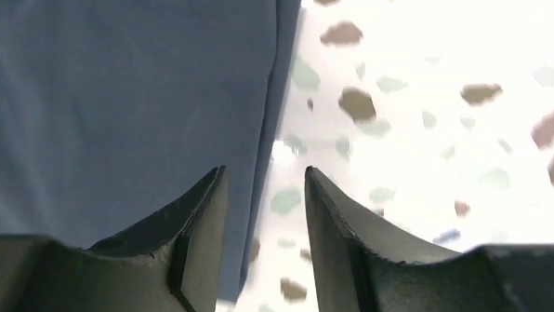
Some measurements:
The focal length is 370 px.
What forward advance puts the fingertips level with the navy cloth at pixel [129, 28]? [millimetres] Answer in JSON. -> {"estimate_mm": 89}
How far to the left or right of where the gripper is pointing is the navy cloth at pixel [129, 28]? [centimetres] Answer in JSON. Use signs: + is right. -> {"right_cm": -7.5}
